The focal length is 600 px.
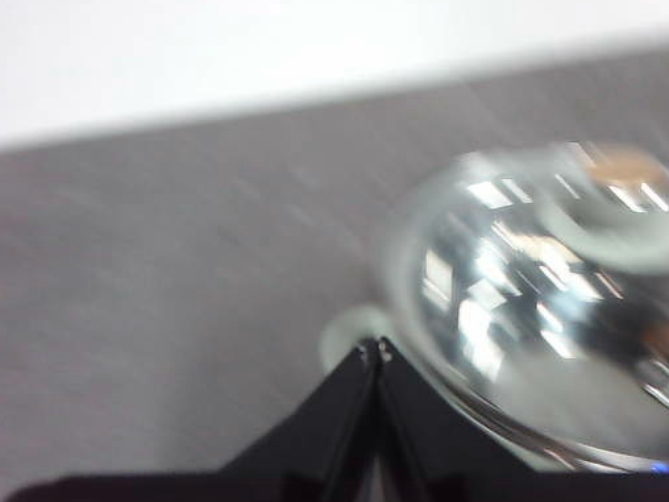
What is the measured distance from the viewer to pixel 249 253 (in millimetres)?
573

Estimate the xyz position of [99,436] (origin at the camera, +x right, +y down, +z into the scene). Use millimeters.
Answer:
(-161, 127, 428)

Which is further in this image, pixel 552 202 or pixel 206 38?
pixel 206 38

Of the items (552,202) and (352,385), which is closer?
(352,385)

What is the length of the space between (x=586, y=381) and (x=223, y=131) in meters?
0.534

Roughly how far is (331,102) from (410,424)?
2.468ft

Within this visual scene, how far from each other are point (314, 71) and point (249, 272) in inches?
15.15

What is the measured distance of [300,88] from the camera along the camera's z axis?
834 millimetres

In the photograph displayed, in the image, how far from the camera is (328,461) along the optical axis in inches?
3.21

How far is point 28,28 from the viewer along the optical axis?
716mm

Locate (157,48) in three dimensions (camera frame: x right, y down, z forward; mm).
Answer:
(-220, -254, 761)

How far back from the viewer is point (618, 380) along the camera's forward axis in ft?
1.349

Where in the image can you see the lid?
[574,302]

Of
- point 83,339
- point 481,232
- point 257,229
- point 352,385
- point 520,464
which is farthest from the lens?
point 257,229

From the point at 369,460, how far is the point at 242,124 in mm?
701

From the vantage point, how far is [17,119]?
780mm

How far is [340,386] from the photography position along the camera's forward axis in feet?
0.346

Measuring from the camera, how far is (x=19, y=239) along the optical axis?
2.047ft
